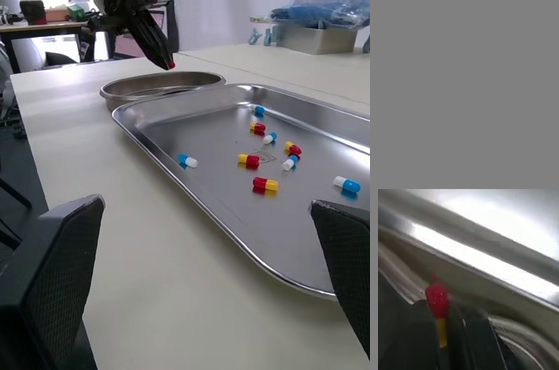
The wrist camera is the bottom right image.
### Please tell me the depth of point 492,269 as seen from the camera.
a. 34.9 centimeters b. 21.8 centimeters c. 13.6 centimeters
c

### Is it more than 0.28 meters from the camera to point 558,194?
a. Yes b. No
b

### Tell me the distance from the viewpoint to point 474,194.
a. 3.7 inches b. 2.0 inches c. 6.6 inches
c

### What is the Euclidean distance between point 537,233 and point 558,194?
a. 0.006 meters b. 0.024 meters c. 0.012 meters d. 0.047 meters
b

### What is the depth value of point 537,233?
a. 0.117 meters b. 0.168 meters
b

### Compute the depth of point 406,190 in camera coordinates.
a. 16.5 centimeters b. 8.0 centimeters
a

